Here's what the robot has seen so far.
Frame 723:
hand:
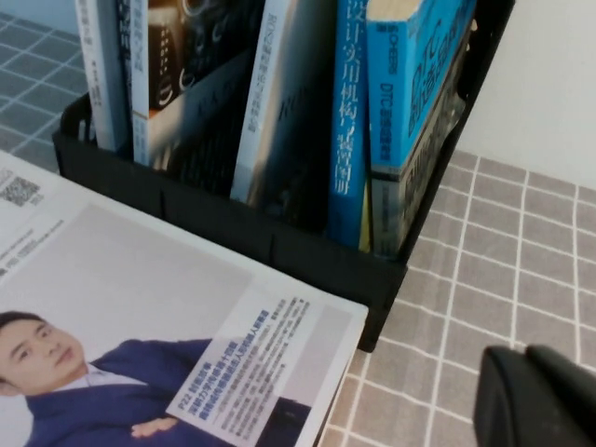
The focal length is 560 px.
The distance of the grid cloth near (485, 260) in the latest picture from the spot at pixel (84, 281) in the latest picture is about 33 cm.
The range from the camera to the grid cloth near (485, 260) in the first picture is 49 cm.
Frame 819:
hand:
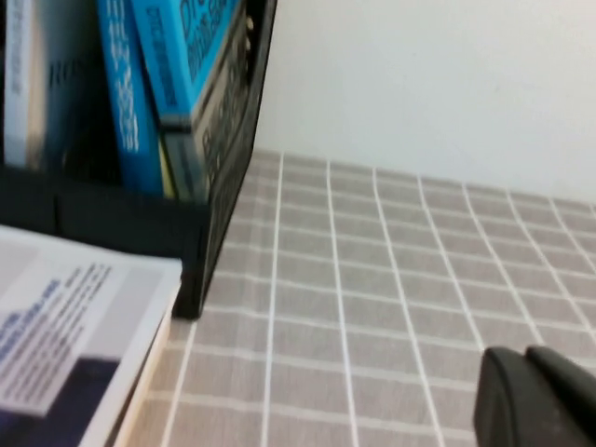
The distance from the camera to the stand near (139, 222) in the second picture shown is 32 cm.
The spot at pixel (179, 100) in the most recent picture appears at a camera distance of 33 cm.
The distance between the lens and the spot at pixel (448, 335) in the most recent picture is 41 cm.
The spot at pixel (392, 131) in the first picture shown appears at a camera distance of 33 cm.
